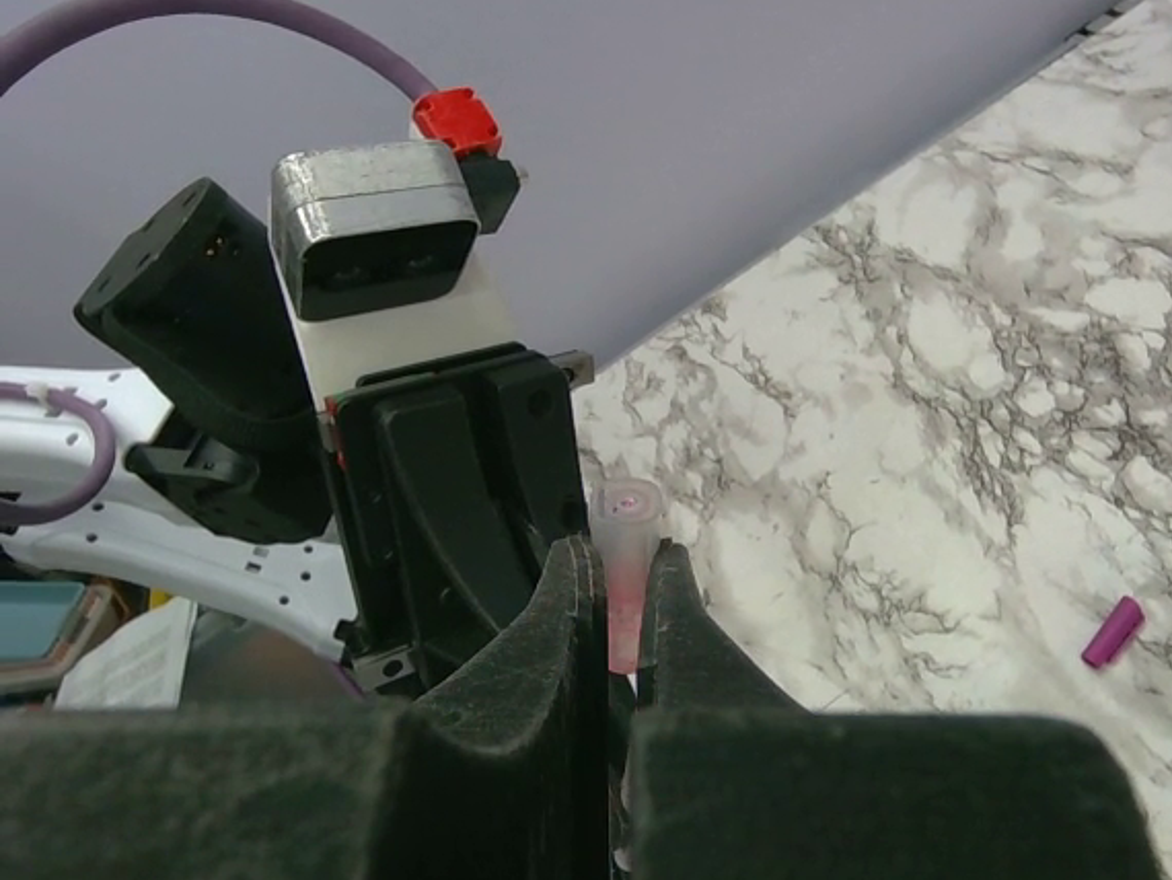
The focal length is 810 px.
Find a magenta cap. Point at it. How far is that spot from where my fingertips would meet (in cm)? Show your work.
Where the fingertips would meet: at (632, 560), depth: about 14.9 cm
Magenta cap: at (1125, 617), depth: about 42.4 cm
Ahead = object depth - fingertip depth = 42.4 - 14.9 = 27.5 cm
Right of the fingertips: about 25.1 cm
Down from the fingertips: about 6.7 cm
Total distance = sqrt(ahead^2 + right^2 + down^2) = sqrt(27.5^2 + 25.1^2 + 6.7^2) = 37.8 cm
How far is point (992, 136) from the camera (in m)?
0.698
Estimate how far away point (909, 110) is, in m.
0.757
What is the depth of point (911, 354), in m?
0.603
